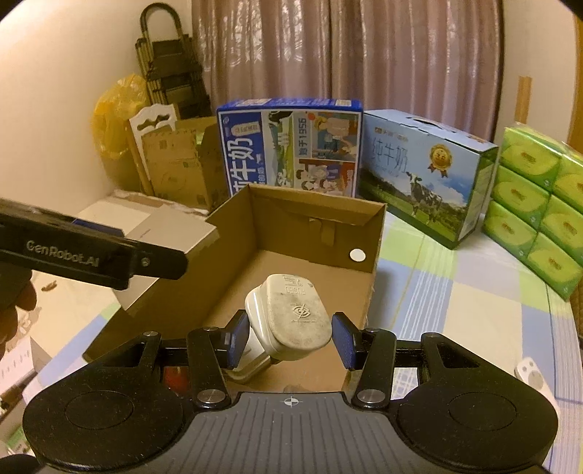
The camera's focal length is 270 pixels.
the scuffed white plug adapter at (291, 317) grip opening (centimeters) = 4
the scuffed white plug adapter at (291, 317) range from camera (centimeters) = 13
